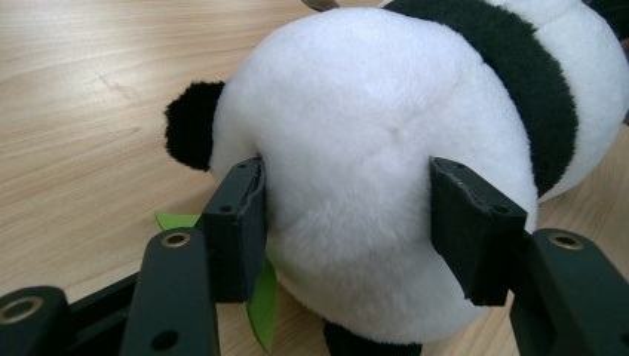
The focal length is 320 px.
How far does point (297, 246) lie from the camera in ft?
0.321

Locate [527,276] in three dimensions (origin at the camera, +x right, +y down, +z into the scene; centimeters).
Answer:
(4.4, 2.0, 6.6)

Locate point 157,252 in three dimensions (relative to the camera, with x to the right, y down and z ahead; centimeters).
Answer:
(-3.2, 1.5, 6.6)

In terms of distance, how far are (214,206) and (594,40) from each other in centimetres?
17.8

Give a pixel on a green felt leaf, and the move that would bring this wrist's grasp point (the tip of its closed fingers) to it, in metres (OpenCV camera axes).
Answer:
(260, 304), offset (-0.033, 0.053, 0.027)

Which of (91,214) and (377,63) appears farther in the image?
(91,214)

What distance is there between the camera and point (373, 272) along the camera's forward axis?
0.094 metres

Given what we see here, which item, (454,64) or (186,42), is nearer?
(454,64)

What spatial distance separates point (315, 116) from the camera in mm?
92

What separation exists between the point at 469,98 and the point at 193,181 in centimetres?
13.7

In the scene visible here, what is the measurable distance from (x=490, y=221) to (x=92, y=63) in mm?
240

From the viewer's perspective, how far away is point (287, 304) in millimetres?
147

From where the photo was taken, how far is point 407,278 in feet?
0.306

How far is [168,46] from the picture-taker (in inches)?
9.28

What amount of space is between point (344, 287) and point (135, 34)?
0.770 feet

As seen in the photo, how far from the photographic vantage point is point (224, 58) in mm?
247

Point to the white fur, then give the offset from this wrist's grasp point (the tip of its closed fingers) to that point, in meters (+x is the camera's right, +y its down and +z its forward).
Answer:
(371,149), offset (0.007, -0.011, -0.016)

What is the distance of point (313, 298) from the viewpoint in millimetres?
116

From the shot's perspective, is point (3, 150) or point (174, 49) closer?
point (3, 150)
